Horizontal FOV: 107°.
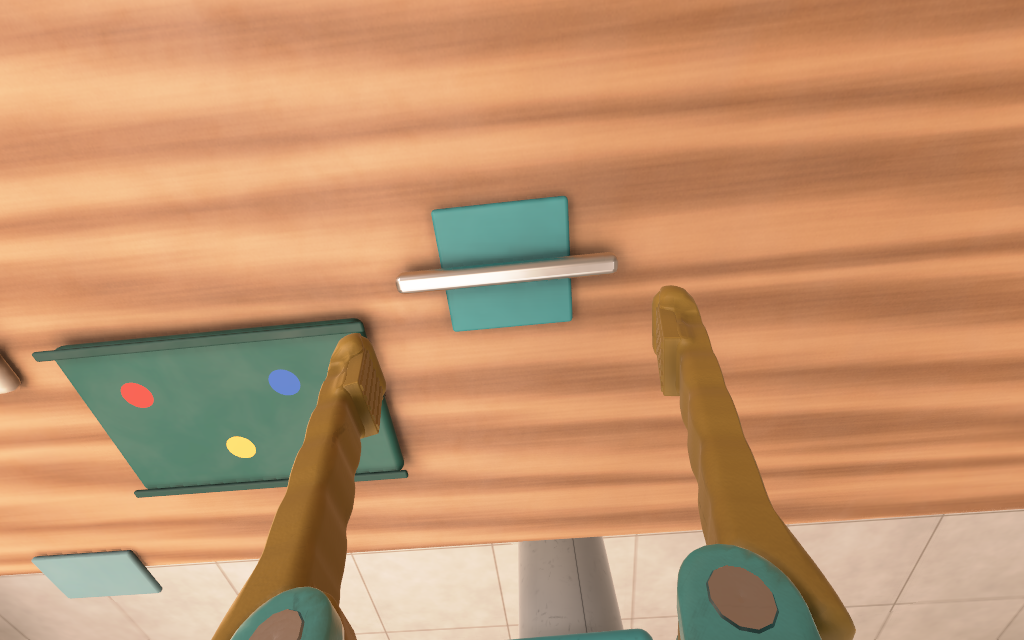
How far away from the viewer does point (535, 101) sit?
226 millimetres

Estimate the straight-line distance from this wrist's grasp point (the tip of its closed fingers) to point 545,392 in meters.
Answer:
0.150

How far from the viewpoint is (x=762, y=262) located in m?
0.267

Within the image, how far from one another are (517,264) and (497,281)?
1.7cm

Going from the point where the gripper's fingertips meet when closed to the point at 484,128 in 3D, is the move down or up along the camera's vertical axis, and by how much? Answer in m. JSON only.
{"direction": "up", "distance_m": 0.126}

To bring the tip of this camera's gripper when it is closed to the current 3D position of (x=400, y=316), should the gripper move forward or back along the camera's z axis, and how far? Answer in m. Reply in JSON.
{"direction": "forward", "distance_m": 0.109}

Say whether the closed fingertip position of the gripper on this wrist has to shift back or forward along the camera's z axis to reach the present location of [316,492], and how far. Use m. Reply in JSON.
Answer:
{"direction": "back", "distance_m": 0.079}

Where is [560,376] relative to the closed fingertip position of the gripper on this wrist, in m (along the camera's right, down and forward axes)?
(0.039, 0.036, 0.132)

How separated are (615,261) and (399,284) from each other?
14.3cm

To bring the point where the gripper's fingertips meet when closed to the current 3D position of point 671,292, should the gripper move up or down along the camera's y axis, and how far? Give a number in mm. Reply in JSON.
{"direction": "up", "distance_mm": 21}

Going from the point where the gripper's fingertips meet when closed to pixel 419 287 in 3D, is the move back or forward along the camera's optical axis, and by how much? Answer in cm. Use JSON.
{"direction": "forward", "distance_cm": 7.8}

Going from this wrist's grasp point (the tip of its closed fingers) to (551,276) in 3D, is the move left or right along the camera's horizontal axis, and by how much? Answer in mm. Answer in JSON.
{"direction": "right", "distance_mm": 26}

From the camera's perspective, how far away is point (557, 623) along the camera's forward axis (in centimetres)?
56.2

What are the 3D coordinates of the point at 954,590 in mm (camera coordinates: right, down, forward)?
(1993, 1218, 1714)

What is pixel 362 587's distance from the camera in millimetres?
1717

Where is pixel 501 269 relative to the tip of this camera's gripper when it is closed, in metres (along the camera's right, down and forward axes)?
(-0.007, -0.043, 0.074)

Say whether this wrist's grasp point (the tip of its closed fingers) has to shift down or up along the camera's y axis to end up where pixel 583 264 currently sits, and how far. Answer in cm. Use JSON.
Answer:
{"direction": "up", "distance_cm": 4.6}

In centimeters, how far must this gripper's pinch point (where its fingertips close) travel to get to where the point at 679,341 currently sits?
7.3

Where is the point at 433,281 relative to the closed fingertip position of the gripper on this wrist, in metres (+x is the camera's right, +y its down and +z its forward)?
(-0.052, -0.035, 0.076)
